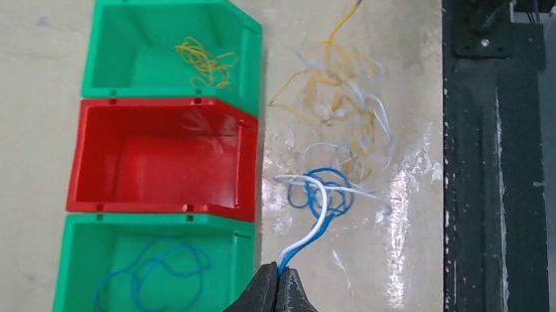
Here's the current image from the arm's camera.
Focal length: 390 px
width (the red plastic bin near x=174, y=155):
11.9 centimetres
